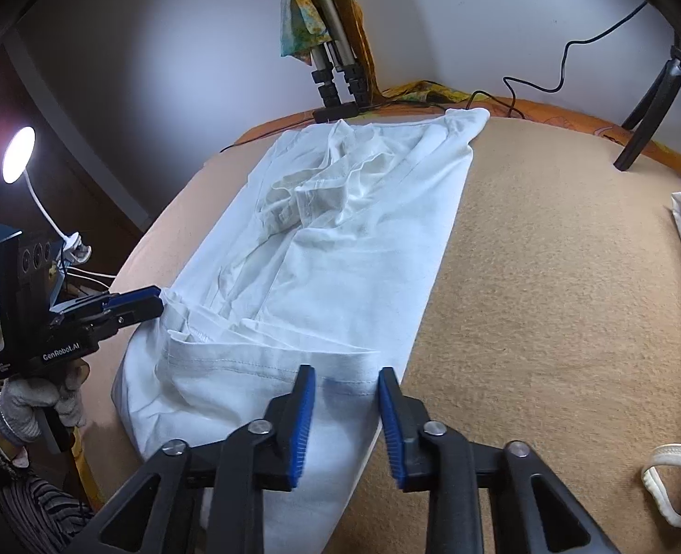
what is distance of the point at x=209, y=71 to the camera
A. 95.4 cm
B. 44.0 cm
C. 448.6 cm
D. 206.9 cm
Answer: B. 44.0 cm
what is distance of the point at x=527, y=163 to the camera
A. 52.3 cm
B. 18.9 cm
C. 31.5 cm
Answer: B. 18.9 cm
what is distance of the point at x=124, y=134 to the camera
A. 46.1 cm
B. 76.7 cm
C. 27.7 cm
D. 127.7 cm
Answer: B. 76.7 cm
what is distance of the point at x=509, y=171 to the camera
A. 40.0 cm
B. 19.0 cm
C. 84.0 cm
Answer: B. 19.0 cm
